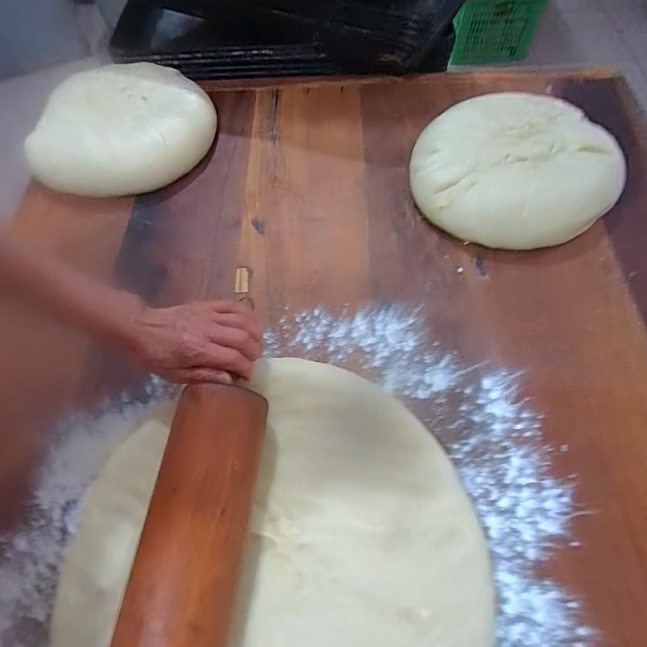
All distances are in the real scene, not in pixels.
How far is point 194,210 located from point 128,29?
63.5 centimetres

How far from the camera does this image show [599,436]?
0.377 m

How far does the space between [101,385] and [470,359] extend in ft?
1.334

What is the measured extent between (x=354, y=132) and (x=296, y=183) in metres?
0.134

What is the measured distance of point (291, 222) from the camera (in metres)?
0.513

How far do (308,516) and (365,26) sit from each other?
69.6cm

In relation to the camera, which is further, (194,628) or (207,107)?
(207,107)

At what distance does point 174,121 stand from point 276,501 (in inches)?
20.47

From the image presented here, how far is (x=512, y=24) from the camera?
163.1 cm

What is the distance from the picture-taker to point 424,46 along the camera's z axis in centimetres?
60.4

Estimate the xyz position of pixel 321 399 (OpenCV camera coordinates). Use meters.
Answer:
(-0.002, 0.074, 0.374)

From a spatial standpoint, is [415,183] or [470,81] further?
[470,81]

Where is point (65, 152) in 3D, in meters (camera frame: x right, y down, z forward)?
(-0.358, -0.238, 0.531)

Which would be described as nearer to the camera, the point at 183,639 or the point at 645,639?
the point at 183,639

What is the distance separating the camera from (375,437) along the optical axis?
1.175 ft

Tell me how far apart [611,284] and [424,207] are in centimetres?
24.0

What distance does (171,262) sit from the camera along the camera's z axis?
49.6cm

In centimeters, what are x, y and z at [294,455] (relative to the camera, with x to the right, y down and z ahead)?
(-2.7, 12.3, 35.8)

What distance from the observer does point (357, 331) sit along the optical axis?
43.5 centimetres

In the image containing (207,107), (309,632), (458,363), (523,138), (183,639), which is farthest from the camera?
(207,107)

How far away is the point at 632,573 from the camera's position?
32.7cm

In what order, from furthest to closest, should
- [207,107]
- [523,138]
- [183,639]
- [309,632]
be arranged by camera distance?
[207,107]
[523,138]
[309,632]
[183,639]

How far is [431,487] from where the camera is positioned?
1.103ft
